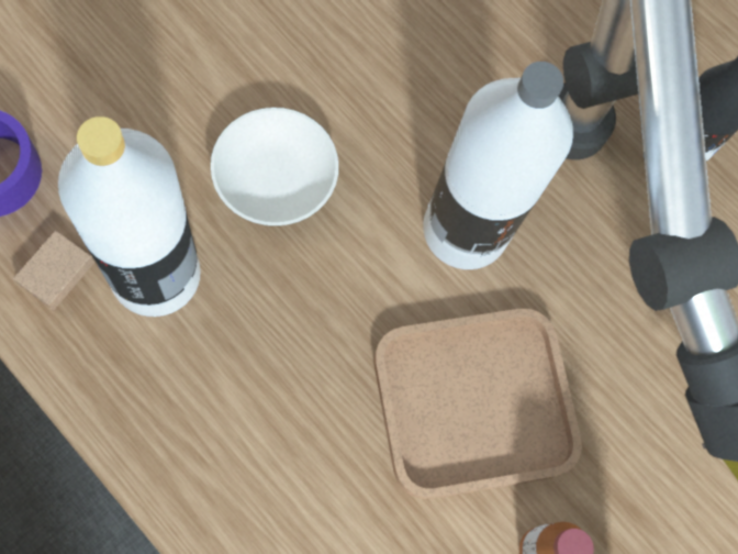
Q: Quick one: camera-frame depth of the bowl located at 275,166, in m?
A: Relative to the camera, the bowl located at 275,166 sits at a depth of 1.01 m.
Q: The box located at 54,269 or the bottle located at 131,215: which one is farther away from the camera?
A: Of the two, the box located at 54,269 and the bottle located at 131,215, the farther is the box.
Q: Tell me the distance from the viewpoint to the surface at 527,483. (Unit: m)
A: The photo places the surface at 527,483 at a depth of 0.94 m.
